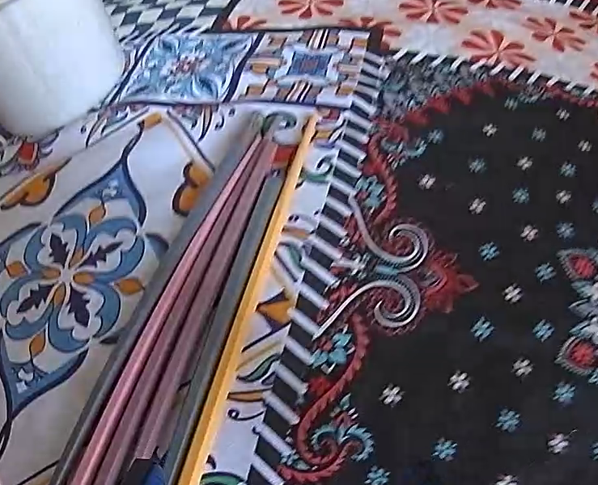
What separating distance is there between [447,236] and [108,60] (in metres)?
0.198

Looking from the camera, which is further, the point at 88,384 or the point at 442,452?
the point at 88,384

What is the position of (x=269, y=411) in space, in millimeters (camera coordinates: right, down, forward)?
(-9, 52, 149)

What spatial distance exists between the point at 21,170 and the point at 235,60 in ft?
0.414

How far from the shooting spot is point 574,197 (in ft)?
0.603

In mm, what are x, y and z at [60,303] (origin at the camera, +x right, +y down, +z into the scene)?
(-95, 21, 183)

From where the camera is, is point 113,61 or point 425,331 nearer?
point 425,331

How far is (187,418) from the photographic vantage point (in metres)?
0.147

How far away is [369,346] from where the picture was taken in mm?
158

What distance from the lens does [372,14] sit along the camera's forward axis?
10.66 inches

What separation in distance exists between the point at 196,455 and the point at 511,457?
0.098 metres

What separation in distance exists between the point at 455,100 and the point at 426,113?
0.060 ft

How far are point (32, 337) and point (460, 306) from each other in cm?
16.1

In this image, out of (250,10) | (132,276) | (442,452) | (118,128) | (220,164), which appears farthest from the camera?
(250,10)

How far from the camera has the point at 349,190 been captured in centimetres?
19.6

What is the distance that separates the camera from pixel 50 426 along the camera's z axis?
0.154 m

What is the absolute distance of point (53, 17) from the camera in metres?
0.203

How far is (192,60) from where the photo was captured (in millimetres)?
265

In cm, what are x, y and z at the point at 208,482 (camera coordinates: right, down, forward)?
(-2.8, 7.3, 13.8)

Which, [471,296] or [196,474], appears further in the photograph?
[471,296]

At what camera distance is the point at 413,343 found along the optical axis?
15.7 cm

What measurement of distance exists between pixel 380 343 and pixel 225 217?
7.6 centimetres

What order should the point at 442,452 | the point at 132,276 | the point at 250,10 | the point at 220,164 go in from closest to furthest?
1. the point at 442,452
2. the point at 132,276
3. the point at 220,164
4. the point at 250,10
